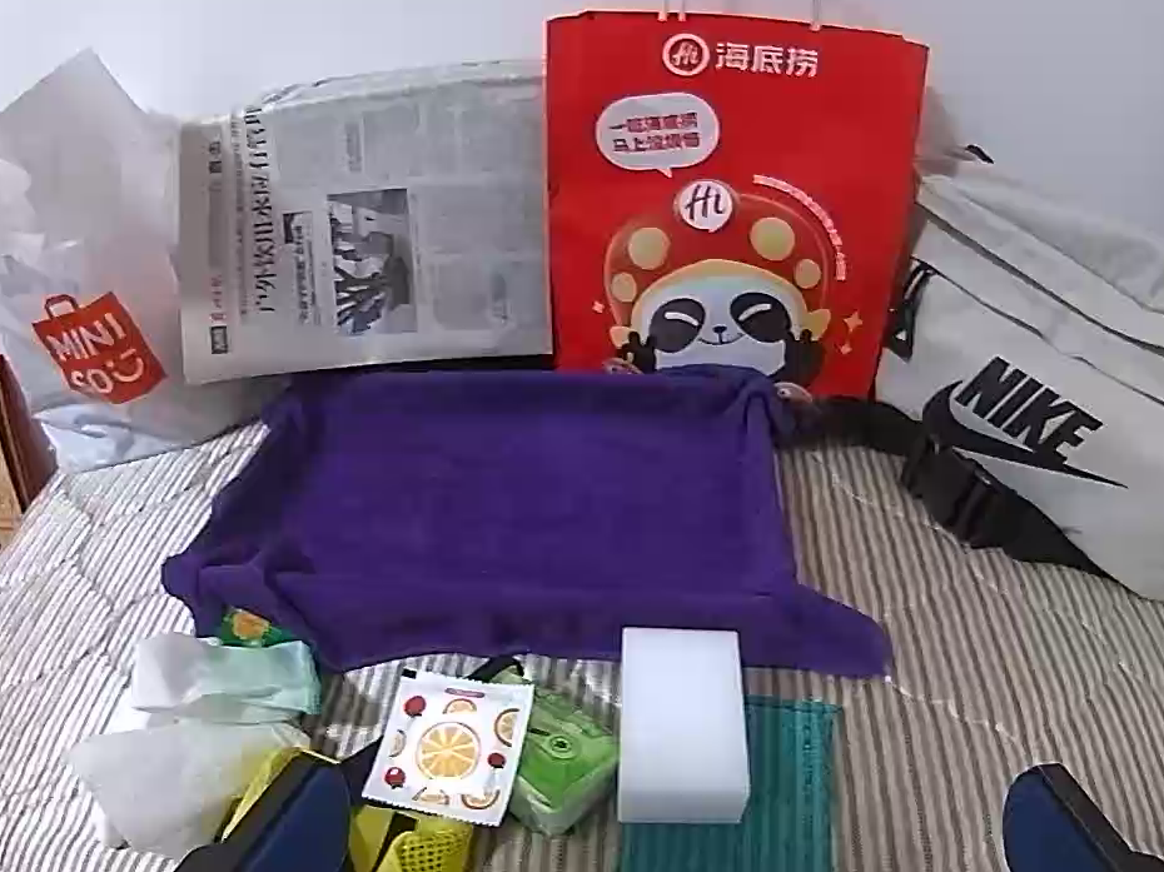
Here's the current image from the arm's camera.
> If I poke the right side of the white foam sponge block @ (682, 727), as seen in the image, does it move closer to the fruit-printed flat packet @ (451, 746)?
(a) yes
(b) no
(a) yes
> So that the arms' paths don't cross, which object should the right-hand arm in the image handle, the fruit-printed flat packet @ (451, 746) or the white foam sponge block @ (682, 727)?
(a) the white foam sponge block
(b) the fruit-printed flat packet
(a) the white foam sponge block
